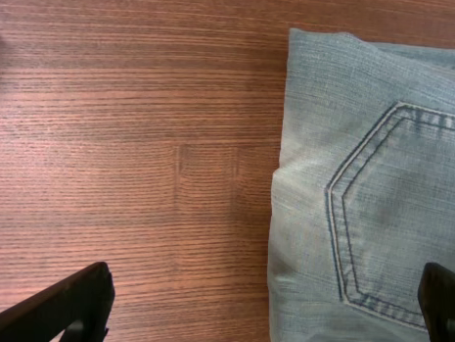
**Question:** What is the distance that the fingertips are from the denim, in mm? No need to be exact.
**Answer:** 134 mm

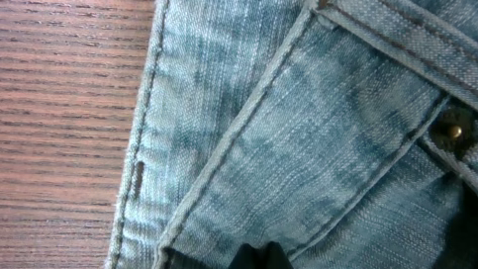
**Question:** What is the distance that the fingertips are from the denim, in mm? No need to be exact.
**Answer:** 59 mm

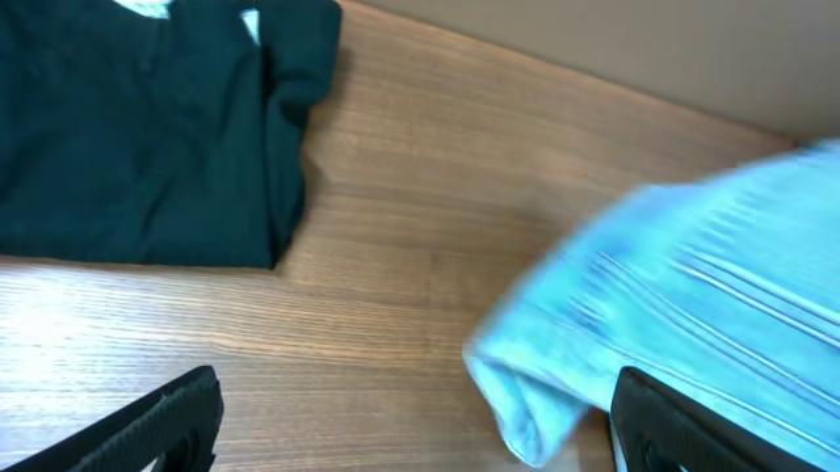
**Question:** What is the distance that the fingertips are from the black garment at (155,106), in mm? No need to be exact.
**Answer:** 329 mm

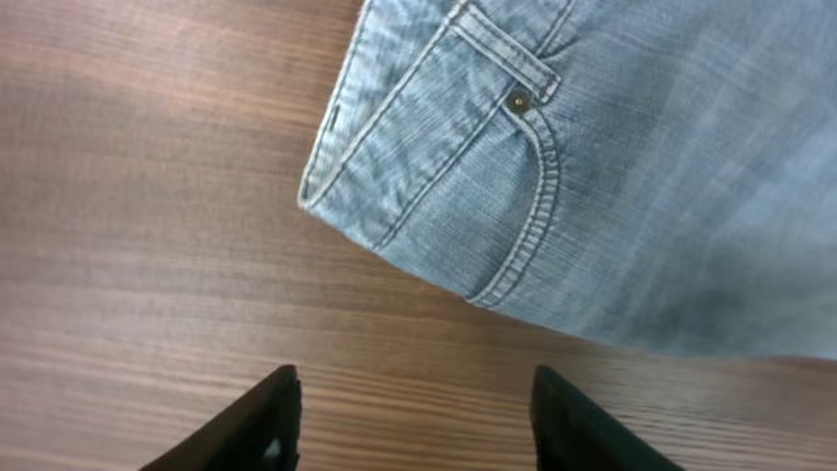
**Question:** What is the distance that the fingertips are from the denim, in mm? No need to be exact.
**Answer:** 155 mm

